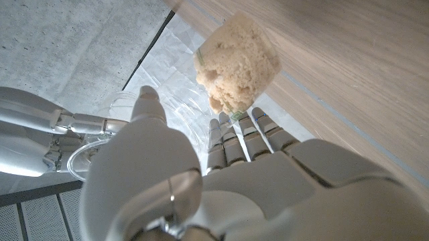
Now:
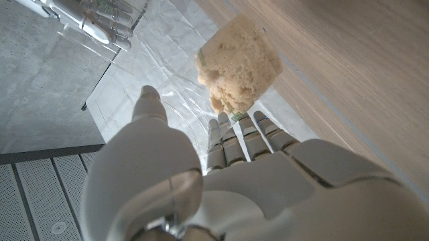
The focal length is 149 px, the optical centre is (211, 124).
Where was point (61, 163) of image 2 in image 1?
[66, 197]
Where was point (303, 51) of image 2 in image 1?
[329, 82]
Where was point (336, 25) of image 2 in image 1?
[383, 60]
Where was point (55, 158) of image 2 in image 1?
[61, 194]
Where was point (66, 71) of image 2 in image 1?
[76, 106]
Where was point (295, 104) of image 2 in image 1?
[314, 129]
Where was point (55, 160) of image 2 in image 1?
[61, 195]
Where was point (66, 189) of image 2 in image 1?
[70, 228]
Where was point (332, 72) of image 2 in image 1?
[370, 105]
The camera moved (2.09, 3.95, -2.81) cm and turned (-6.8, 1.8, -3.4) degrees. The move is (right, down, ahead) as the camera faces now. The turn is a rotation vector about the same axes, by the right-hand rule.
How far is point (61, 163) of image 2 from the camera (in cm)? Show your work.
Match in image 1: (66, 197)
Lens distortion: small, but non-square pixels can throw off triangulation
Depth ≈ 126.3 cm
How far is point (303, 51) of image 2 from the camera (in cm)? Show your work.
Match in image 1: (329, 82)
Lens distortion: small, but non-square pixels can throw off triangulation
Depth ≈ 25.7 cm
